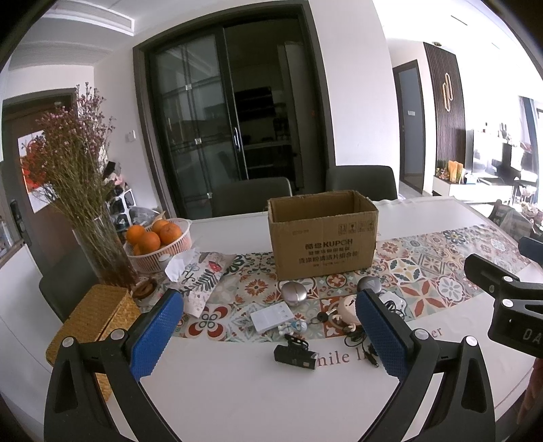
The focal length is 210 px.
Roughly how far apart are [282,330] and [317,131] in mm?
1682

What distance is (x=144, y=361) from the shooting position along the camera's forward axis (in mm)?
63

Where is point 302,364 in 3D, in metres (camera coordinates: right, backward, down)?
(0.053, -0.277, 0.208)

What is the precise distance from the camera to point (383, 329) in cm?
7.4

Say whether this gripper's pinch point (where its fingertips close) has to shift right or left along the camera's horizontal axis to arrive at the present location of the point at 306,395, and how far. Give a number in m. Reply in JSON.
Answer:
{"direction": "right", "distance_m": 0.056}

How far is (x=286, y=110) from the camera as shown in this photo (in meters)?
1.591

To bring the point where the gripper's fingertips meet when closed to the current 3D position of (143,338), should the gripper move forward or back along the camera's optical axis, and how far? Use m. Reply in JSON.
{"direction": "back", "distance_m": 0.064}

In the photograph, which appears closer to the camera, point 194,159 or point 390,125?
point 390,125

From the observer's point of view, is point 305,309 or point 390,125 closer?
point 305,309

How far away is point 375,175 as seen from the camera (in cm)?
92.6

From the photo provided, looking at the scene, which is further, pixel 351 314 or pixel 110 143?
pixel 110 143

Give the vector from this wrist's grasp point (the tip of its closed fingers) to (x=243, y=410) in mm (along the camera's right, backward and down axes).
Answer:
(-38, -94, 232)

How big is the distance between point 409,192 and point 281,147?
2.289 metres

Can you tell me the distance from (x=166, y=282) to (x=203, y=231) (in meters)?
0.371

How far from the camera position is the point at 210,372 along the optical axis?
289 mm

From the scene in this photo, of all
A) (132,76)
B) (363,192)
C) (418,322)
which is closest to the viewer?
(418,322)

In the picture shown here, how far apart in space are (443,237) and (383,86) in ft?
4.580

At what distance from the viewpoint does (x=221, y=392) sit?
0.837ft

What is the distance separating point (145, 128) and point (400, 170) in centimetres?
406.0

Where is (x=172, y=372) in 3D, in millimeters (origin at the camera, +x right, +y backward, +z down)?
(-175, -287, 256)

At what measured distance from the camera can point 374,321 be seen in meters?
0.083

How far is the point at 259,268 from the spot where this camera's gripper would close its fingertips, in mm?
409

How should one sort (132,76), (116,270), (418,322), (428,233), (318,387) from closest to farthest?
1. (318,387)
2. (418,322)
3. (116,270)
4. (428,233)
5. (132,76)

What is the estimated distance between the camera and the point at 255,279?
0.500 m

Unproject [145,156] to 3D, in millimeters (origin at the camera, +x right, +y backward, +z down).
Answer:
(-1116, -1551, -673)

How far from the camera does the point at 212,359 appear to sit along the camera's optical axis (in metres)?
0.313

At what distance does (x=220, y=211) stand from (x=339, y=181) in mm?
590
